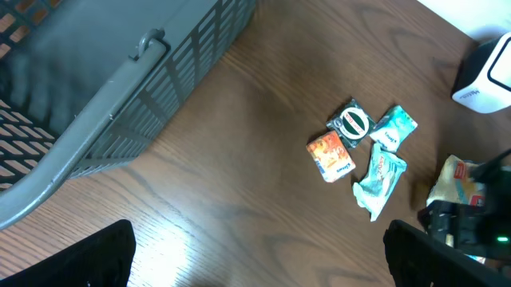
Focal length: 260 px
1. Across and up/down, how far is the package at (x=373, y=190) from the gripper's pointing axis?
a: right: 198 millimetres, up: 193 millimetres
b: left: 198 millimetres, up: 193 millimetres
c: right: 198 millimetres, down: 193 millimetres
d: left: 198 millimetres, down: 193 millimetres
c
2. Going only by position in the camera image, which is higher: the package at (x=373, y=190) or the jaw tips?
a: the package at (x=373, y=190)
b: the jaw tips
a
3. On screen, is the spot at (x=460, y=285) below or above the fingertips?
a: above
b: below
b
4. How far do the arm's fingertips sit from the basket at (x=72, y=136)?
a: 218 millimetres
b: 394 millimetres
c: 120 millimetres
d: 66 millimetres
c
